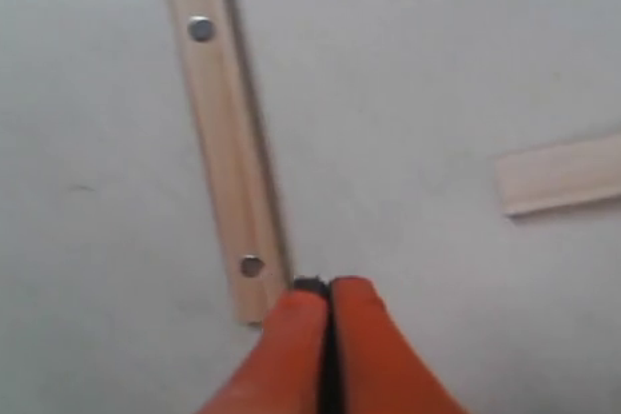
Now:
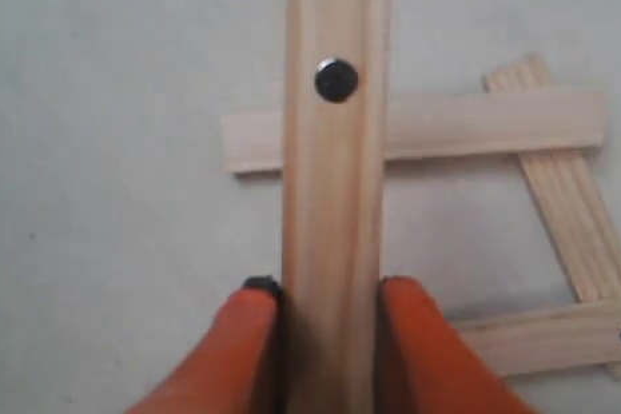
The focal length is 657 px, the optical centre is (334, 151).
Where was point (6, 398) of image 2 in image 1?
out of view
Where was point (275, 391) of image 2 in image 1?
on the gripper
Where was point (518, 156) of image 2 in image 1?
out of view
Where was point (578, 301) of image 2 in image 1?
out of view
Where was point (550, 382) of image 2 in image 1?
out of view
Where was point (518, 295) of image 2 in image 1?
out of view
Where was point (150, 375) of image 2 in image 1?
hidden
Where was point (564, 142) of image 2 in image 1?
out of view
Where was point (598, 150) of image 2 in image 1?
out of view
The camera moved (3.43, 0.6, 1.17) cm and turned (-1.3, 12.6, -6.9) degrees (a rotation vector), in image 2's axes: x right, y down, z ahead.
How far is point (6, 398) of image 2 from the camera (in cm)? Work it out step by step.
Match in image 1: out of view, so can't triangulate
Depth by eye ≈ 19.9 cm
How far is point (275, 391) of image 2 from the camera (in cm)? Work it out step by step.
Match in image 1: it moves with the camera, so can't triangulate
Depth by eye ≈ 7.9 cm
